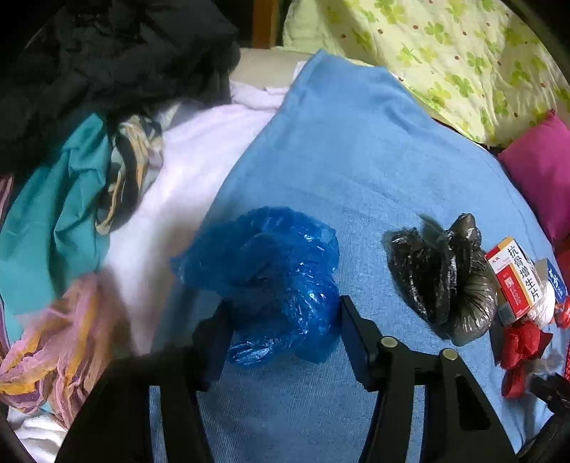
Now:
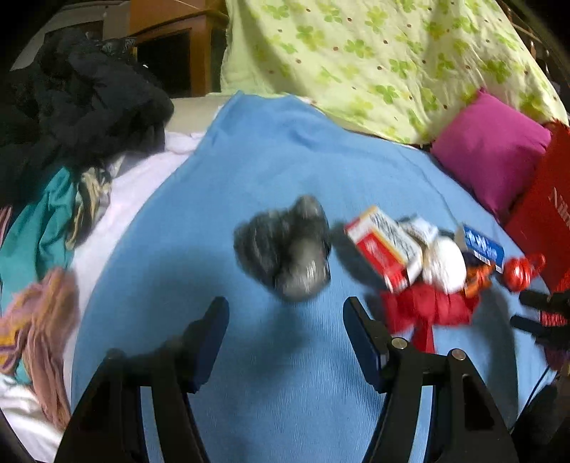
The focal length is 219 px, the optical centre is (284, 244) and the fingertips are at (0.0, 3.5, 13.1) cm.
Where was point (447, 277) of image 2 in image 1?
[544, 317]
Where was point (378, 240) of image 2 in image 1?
[514, 275]
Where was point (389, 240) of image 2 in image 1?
[522, 278]
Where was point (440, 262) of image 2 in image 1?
[544, 303]
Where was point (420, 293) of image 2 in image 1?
[530, 332]
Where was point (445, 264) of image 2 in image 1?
[546, 305]
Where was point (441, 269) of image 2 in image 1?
[543, 310]
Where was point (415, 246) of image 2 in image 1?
[538, 288]
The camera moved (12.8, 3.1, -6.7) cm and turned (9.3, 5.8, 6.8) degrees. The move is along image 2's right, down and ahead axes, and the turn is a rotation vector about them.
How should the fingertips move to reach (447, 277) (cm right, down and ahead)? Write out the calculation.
In image 1: (544, 317)
Lens distortion: too large to triangulate
Depth by eye ≈ 17.6 cm
Right of the camera ≈ 16.6 cm
Down from the camera ≈ 3.4 cm
Offset = (right, down, depth) - fingertips = (16.6, 3.4, 17.6) - (0.0, 3.5, 13.1) = (16.6, -0.1, 4.5) cm
Between the fingers? no
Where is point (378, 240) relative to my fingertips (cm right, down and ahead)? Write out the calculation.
In image 1: (514, 275)
Lens distortion: too large to triangulate
Depth by eye ≈ 20.9 cm
Right of the camera ≈ 9.6 cm
Down from the camera ≈ -0.4 cm
Offset = (right, down, depth) - fingertips = (9.6, -0.4, 20.9) - (0.0, 3.5, 13.1) = (9.6, -3.9, 7.8) cm
Between the fingers? no
